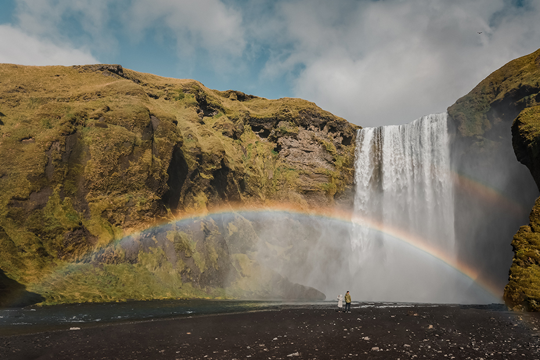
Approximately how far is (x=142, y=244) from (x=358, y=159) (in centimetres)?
4498

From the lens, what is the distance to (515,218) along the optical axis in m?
39.3

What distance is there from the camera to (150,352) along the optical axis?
11895 millimetres

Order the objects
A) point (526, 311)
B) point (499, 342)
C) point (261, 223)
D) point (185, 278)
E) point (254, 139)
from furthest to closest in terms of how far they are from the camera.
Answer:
point (254, 139)
point (261, 223)
point (185, 278)
point (526, 311)
point (499, 342)

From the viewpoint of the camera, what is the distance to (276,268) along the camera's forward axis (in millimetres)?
50768

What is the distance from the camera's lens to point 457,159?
156ft

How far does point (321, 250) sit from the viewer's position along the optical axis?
56.6 meters

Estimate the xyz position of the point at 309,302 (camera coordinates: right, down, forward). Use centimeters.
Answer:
(478, 1470, 3678)

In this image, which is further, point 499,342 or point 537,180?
point 537,180

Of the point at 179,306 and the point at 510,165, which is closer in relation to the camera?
the point at 179,306

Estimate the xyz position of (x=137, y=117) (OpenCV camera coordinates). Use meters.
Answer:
(-18.00, -8.55, 41.39)

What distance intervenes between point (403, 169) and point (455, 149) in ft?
27.6

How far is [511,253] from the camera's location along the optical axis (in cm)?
4069

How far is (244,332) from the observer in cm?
1536

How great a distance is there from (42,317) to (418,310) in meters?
25.9

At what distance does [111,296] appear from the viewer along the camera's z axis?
96.4 ft

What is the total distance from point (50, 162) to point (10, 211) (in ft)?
22.5

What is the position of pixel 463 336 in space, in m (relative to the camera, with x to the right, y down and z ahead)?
(8.62, 6.99, 13.69)

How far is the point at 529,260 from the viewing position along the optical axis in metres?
21.1

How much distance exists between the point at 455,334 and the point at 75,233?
33997mm

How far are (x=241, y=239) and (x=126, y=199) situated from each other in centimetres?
1897

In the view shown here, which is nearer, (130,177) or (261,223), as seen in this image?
(130,177)

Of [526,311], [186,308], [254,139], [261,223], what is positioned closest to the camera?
[526,311]
